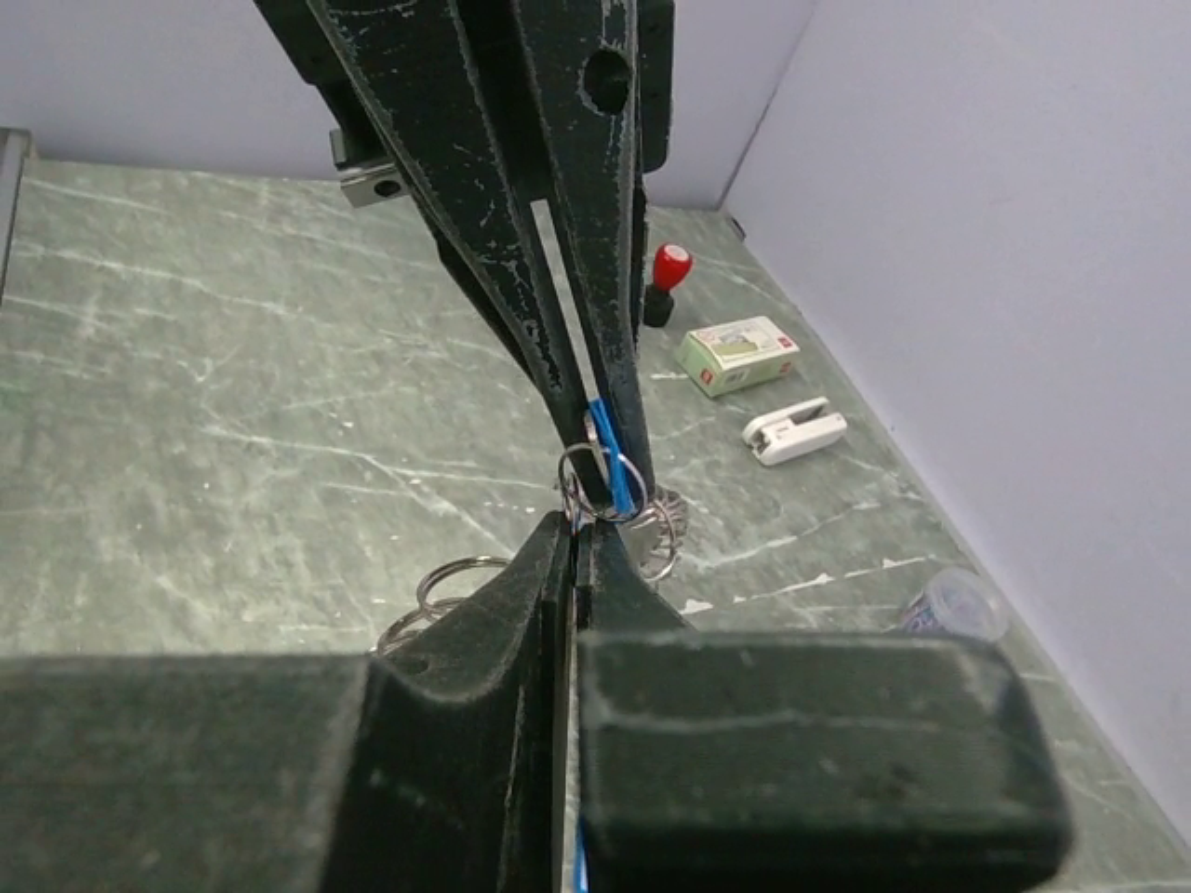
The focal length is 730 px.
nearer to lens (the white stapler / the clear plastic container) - the clear plastic container
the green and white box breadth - 2.4 inches
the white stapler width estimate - 1.6 inches
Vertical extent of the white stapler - 1.2 inches
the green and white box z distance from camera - 26.0 inches
